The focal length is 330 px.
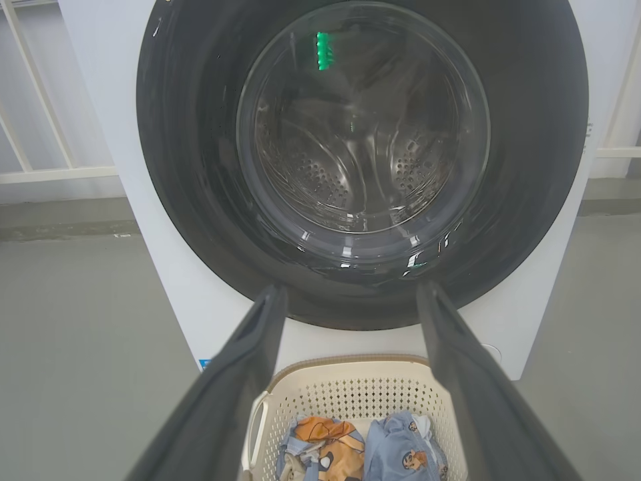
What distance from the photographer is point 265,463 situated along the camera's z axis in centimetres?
45.9

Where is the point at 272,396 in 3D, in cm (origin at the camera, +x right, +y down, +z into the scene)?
(-7.2, 23.3, 50.9)

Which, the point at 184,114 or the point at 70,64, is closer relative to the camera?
the point at 184,114

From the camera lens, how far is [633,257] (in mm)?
915

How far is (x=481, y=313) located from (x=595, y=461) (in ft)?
0.966

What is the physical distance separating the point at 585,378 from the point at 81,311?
3.895ft

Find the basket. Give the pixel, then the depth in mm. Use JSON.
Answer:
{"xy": [347, 394], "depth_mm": 567}

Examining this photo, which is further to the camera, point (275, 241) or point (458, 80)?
point (275, 241)

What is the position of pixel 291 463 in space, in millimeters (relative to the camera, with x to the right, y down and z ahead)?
(-42, 322, 486)

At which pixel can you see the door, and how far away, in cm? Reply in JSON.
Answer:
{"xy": [361, 133], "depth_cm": 42.7}

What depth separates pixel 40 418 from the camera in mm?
659

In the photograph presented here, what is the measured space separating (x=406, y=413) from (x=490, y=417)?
530 mm

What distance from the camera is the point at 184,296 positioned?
50.9 centimetres

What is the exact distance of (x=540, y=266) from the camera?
0.455m

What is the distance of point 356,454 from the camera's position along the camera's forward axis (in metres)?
0.490

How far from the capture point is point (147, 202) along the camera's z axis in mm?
434

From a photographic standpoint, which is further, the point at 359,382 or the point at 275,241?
the point at 359,382

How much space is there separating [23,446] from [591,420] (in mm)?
994

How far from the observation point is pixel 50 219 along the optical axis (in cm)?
126.5
